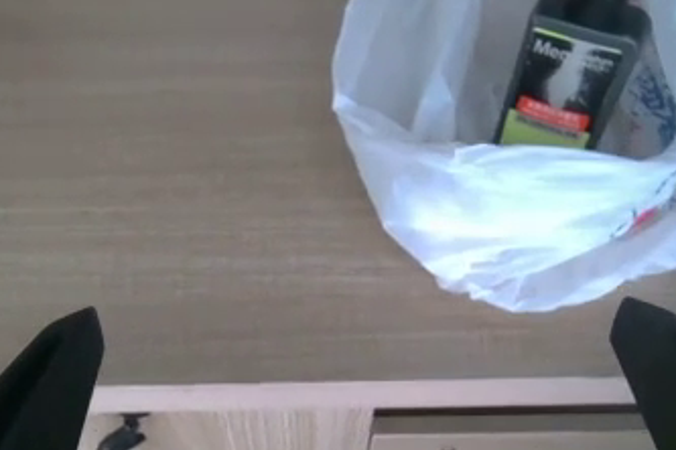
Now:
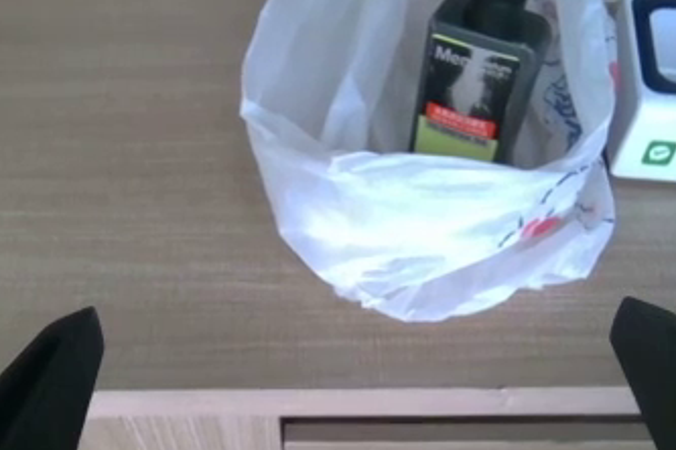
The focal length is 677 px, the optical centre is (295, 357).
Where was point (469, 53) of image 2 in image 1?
[570, 47]
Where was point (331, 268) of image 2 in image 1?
[440, 260]
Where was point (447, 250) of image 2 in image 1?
[560, 241]
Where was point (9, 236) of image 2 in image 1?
[101, 232]
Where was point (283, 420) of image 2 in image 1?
[377, 413]
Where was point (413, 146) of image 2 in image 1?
[499, 139]
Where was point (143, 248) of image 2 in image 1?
[237, 243]
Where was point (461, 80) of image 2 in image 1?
[559, 73]
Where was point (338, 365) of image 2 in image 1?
[445, 357]
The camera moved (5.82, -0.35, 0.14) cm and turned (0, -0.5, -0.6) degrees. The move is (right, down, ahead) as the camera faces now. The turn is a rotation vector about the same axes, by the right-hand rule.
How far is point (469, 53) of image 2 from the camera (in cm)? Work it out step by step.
Same point in image 1: (570, 47)
Lens distortion: small
Corrected for the turn = (570, 47) rotated by (0, 0.5, 0.6) degrees = (580, 49)
Shift in x = 580 - 469 = 111 px
Pixels from centre = 580 - 295 = 285 px
Depth = (focal length * move right - pixels from centre * move ahead) / shift = (677 * 5.82 - 285 * 0.14) / 111 = (3940.14 - 39.9) / 111 = 3900.24 / 111 = 35.1 cm
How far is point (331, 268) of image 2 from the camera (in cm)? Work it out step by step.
Same point in image 1: (440, 260)
Lens distortion: small
Corrected for the turn = (440, 260) rotated by (0, 0.5, 0.6) degrees = (447, 261)
Shift in x = 447 - 331 = 116 px
Pixels from centre = 447 - 295 = 152 px
Depth = (focal length * move right - pixels from centre * move ahead) / shift = (677 * 5.82 - 152 * 0.14) / 116 = (3940.14 - 21.28) / 116 = 3918.86 / 116 = 33.8 cm
